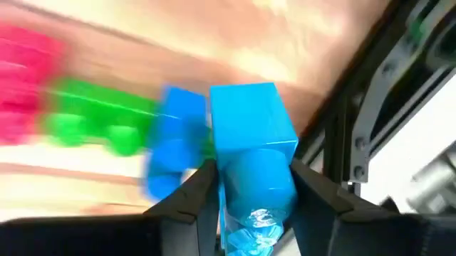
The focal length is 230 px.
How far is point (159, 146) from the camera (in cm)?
14.5
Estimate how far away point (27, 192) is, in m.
0.218
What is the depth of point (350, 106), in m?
0.175
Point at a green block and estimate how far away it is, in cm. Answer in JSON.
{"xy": [98, 112], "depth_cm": 15.0}
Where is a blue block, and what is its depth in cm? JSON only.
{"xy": [255, 138], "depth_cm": 8.5}
